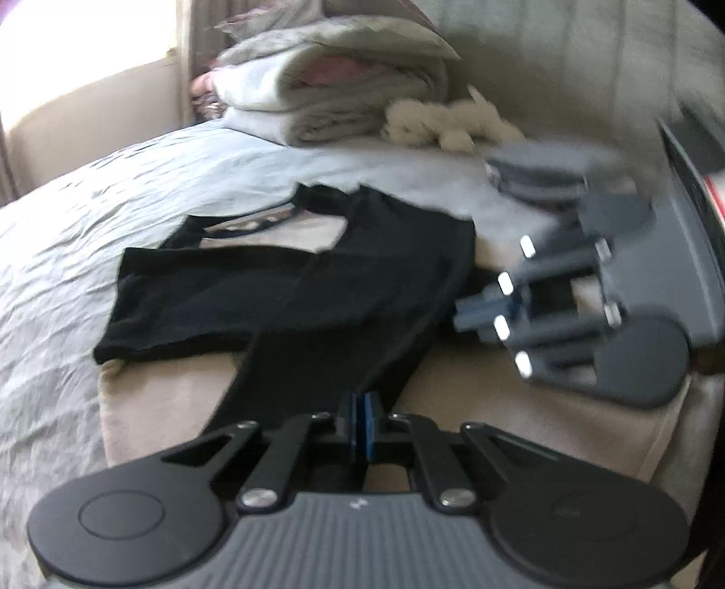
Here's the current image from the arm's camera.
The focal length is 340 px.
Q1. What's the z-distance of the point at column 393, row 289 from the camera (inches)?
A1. roughly 9.8 inches

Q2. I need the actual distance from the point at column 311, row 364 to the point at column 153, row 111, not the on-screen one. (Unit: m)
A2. roughly 2.427 meters

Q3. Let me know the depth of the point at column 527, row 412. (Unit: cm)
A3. roughly 17.7 centimeters

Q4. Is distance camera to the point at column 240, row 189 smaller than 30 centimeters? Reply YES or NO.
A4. NO

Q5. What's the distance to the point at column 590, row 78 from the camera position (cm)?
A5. roughly 48.2 centimeters

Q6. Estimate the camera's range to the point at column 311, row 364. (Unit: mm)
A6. roughly 202 millimeters

